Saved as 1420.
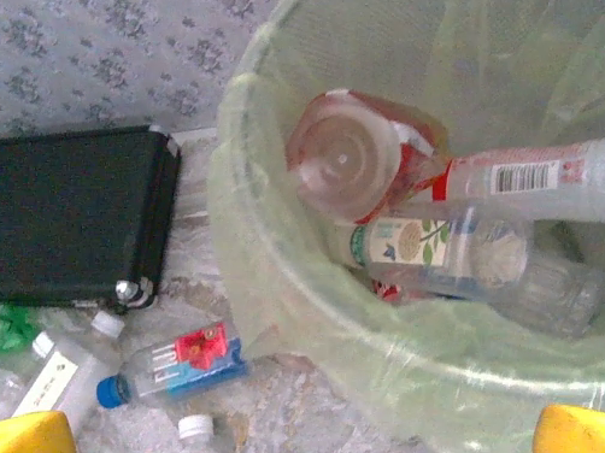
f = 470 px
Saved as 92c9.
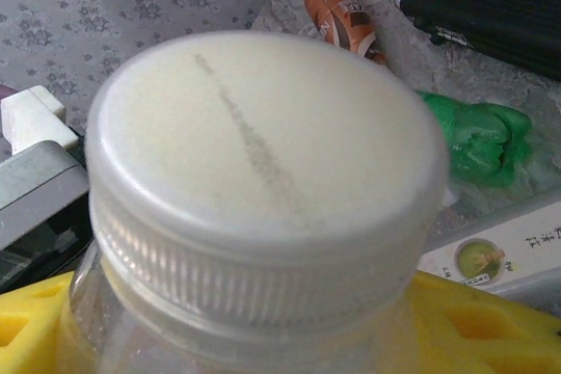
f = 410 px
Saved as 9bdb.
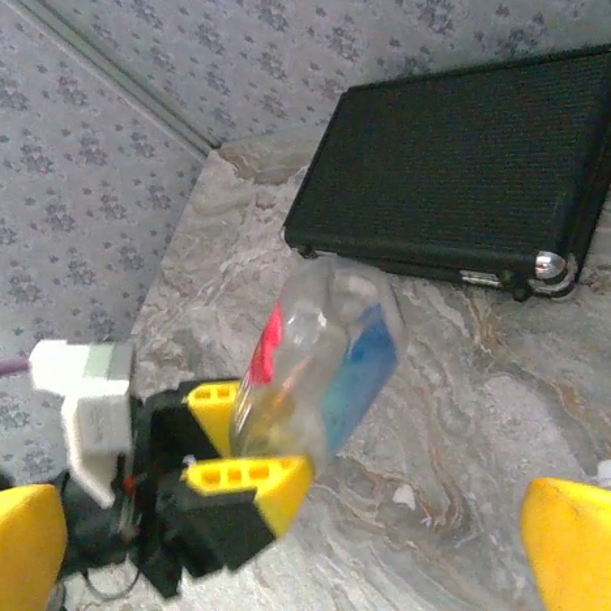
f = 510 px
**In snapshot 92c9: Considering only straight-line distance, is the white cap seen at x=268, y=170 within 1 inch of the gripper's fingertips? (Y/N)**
N

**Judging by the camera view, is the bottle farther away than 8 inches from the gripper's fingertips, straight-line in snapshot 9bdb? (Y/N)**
N

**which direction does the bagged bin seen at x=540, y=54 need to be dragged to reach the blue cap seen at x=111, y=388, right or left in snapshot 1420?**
left

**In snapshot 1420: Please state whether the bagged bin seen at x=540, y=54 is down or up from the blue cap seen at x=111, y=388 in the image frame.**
up

